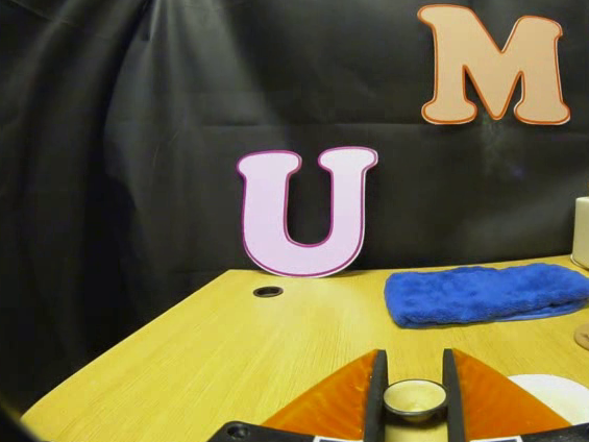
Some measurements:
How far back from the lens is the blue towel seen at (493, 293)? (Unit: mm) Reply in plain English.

From the viewpoint of this photo, the blue towel seen at (493, 293) is 400 millimeters away.

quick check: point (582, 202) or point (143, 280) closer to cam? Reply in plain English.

Comparing point (582, 202) and point (143, 280), the smaller distance from the camera belongs to point (582, 202).

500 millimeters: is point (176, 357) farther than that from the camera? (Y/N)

N

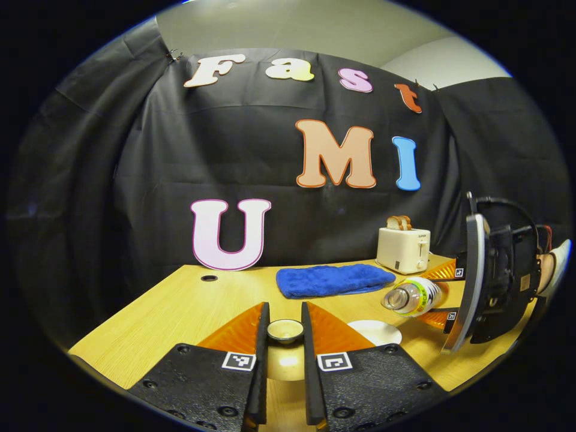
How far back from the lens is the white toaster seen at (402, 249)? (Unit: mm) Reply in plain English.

From the viewpoint of this photo, the white toaster seen at (402, 249) is 575 millimeters away.

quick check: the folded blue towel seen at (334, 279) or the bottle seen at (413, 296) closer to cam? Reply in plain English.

Comparing the folded blue towel seen at (334, 279) and the bottle seen at (413, 296), the smaller distance from the camera belongs to the bottle.

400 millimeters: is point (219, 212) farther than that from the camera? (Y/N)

Y

